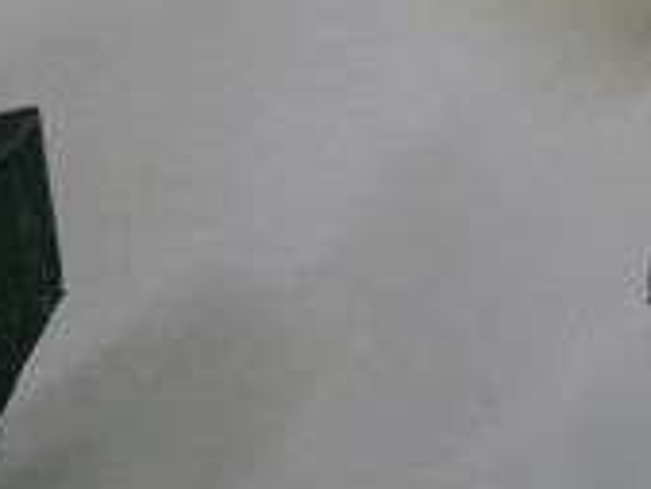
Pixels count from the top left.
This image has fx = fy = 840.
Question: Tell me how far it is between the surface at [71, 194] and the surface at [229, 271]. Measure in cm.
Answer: It comes to 3.1 cm.

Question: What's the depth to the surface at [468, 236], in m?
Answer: Estimated at 0.158 m.

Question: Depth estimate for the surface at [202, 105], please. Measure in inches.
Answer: Close to 6.2 in.

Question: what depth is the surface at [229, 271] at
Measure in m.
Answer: Roughly 0.144 m.

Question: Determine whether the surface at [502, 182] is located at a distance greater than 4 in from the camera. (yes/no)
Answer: yes

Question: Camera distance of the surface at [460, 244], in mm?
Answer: 157 mm.

